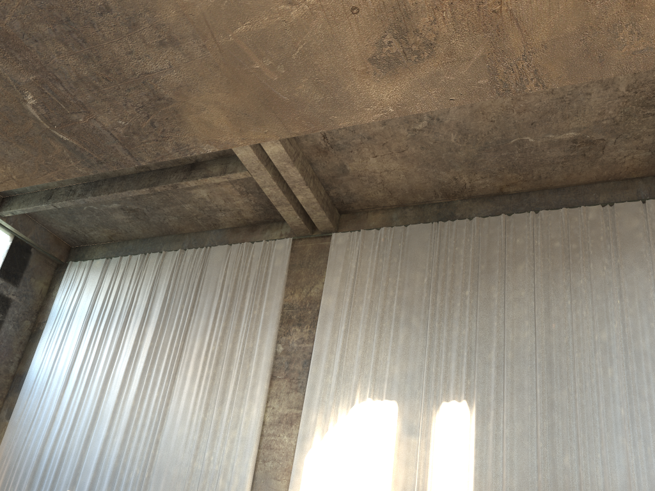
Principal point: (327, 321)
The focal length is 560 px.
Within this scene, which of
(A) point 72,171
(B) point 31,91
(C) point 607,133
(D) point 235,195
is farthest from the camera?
(D) point 235,195

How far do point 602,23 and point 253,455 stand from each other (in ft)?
34.4

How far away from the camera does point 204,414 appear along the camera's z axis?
12.8 metres

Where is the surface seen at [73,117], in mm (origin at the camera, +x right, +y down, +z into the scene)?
(-1874, -1505, 4142)

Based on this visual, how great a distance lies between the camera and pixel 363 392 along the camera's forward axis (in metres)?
11.7

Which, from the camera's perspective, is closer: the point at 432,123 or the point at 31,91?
the point at 31,91

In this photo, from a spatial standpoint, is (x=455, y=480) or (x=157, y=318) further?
(x=157, y=318)

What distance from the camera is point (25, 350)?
1645 centimetres

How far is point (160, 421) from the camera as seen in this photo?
519 inches

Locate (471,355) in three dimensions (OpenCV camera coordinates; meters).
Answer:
(2.86, 0.67, 11.15)

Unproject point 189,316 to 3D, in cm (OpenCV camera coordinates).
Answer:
(-352, -14, 1435)

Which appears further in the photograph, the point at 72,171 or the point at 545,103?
the point at 545,103

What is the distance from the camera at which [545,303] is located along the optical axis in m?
11.0

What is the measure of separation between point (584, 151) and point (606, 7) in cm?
923

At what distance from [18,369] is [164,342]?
5.19 meters

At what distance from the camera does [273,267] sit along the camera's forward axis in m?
14.0

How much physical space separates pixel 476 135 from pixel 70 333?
11908 millimetres

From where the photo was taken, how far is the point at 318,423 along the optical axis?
11698 mm

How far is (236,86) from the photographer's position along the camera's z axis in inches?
144

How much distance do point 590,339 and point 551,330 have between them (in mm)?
694

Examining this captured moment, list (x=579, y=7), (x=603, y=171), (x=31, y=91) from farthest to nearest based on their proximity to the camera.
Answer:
1. (x=603, y=171)
2. (x=31, y=91)
3. (x=579, y=7)

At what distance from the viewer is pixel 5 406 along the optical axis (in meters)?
15.7

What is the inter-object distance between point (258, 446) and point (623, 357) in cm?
740
